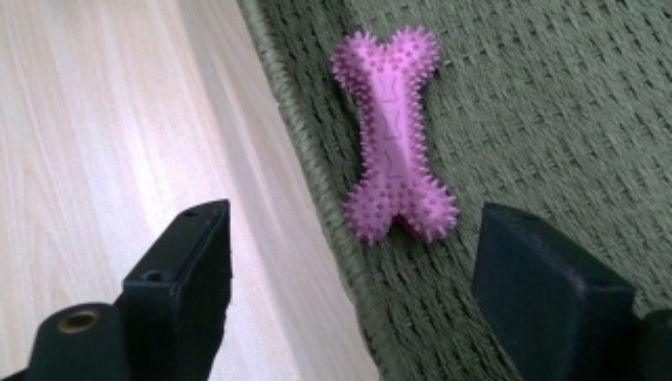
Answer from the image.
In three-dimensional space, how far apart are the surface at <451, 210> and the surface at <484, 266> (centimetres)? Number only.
12.3
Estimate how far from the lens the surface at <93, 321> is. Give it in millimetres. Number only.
66
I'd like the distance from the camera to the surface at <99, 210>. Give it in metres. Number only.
0.273
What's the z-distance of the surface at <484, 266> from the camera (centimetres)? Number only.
10.3
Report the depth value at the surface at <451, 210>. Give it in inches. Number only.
8.8
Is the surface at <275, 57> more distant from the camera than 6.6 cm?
Yes
